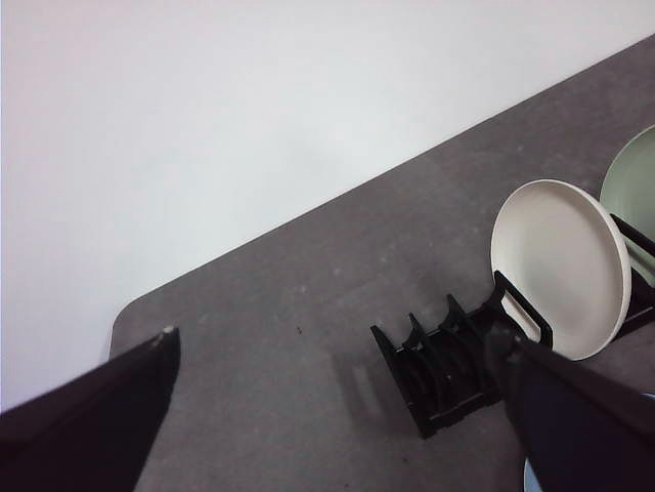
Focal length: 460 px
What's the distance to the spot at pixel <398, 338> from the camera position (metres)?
0.654
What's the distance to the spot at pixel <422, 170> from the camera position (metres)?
0.908
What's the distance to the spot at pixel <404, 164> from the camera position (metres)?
0.942
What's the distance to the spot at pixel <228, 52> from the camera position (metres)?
0.747
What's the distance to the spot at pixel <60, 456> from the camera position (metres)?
0.082
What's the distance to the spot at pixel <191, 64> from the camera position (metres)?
0.741
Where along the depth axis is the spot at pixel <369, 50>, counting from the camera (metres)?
0.805
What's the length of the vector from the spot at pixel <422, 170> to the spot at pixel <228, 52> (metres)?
0.410
